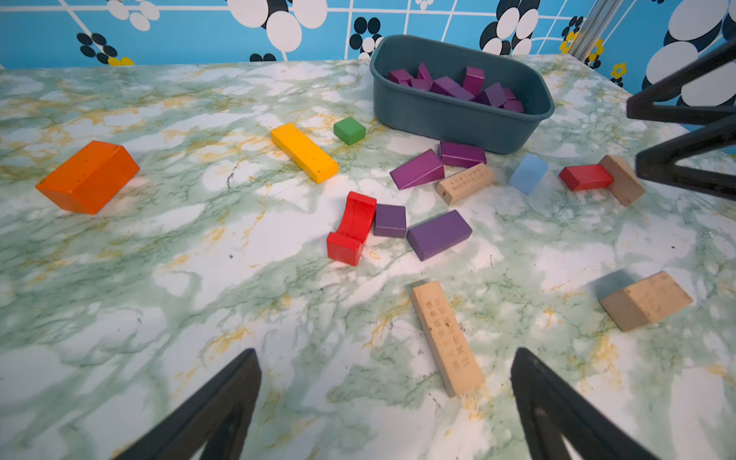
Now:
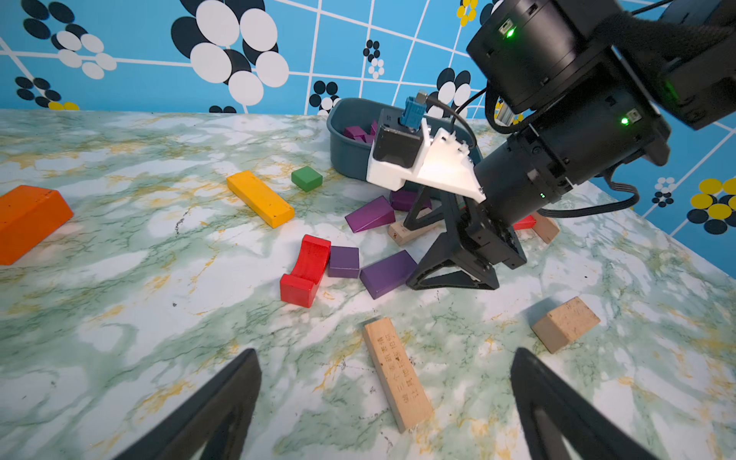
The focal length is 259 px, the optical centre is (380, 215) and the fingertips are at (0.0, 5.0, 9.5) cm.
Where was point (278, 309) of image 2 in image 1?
[326, 266]
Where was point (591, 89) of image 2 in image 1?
out of view
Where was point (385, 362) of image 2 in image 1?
[434, 327]
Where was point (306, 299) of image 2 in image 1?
[352, 258]
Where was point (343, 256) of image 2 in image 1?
[388, 215]
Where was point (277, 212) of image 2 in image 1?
[321, 167]
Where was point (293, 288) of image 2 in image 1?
[339, 247]
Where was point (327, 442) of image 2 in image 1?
[376, 396]
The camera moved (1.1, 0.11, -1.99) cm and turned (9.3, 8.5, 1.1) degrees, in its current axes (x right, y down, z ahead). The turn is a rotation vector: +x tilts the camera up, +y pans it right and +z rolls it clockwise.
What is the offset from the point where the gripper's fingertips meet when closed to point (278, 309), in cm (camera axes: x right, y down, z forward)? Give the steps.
Same point in image 1: (326, 266)
Lens distortion: small
With the camera's turn undone = (326, 266) rotated by (-9.3, -8.5, -1.1) degrees = (282, 317)
Parallax in y = 317 - 309 = 8 px, too small to triangulate
Depth by eye ~ 23.3 cm
Right of the camera ~ -9.2 cm
Down from the camera ~ 8.0 cm
From the fingertips = (right, down, depth) - fingertips = (-9.2, 8.0, 23.3) - (0.0, 5.0, 9.5) = (-9.2, 3.0, 13.8) cm
Would closing now pinch that exact spot? no
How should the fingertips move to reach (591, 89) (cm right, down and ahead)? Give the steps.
Same point in image 1: out of view, so can't triangulate
Depth by eye ~ 16.7 cm
Right of the camera ~ 13.6 cm
Down from the camera ~ -7.6 cm
From the fingertips = (right, down, depth) - fingertips = (13.6, -7.6, 16.7) - (0.0, 5.0, 9.5) = (13.6, -12.6, 7.2) cm
Would closing now pinch that exact spot? no
